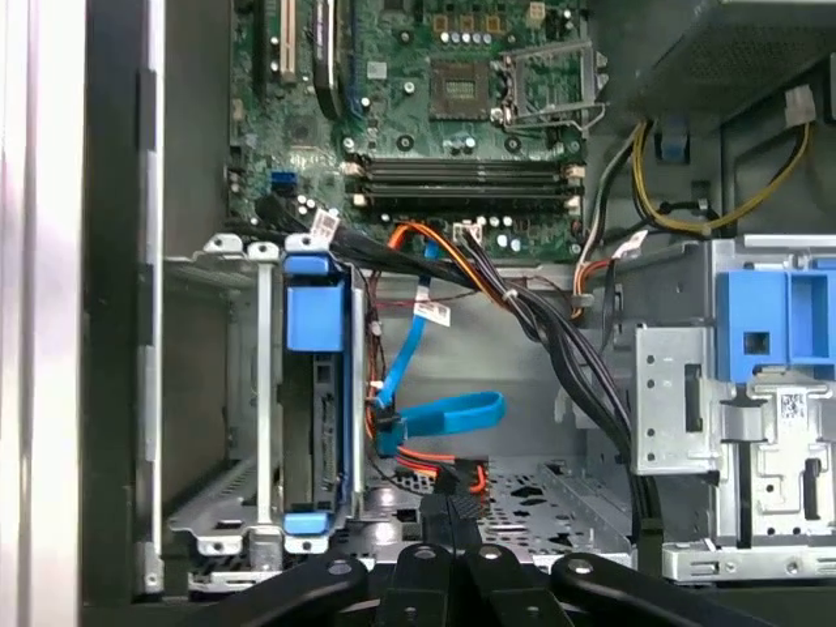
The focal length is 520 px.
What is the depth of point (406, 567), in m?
0.107
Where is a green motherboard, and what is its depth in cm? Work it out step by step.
Location: (384, 111)
Edge pixels: (231, 121), (583, 131)
Size in pixels = √((583 - 231)² + (131 - 121)²) = 352 px
Physical size ≈ 24.3 cm
Depth = focal length × physical size / size in pixels = 520 × 24.3 / 352 = 35.9 cm
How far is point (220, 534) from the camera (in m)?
0.212
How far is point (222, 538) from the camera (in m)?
0.210
